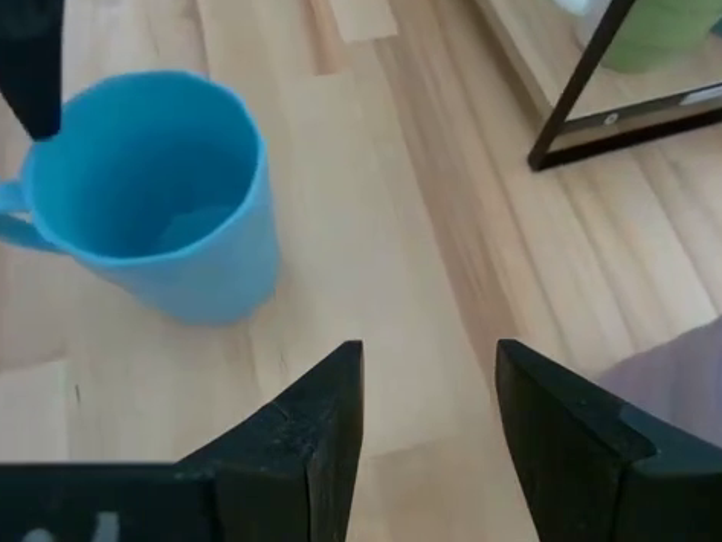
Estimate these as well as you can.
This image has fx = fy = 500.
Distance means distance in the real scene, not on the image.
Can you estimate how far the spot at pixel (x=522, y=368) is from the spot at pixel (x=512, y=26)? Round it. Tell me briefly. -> It comes to 28 centimetres.
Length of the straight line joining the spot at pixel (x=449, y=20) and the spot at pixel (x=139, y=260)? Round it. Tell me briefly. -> About 30 centimetres.
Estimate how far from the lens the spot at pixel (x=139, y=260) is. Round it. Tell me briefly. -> It's about 17 centimetres away.
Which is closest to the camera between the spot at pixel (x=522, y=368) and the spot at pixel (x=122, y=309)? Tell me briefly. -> It looks like the spot at pixel (x=522, y=368) is nearer.
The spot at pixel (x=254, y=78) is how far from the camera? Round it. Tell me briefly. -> The spot at pixel (x=254, y=78) sits about 34 centimetres away.
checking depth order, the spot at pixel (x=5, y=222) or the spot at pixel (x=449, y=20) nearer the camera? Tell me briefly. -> I'd say the spot at pixel (x=5, y=222).
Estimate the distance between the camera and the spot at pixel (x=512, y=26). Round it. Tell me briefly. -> 30 centimetres.
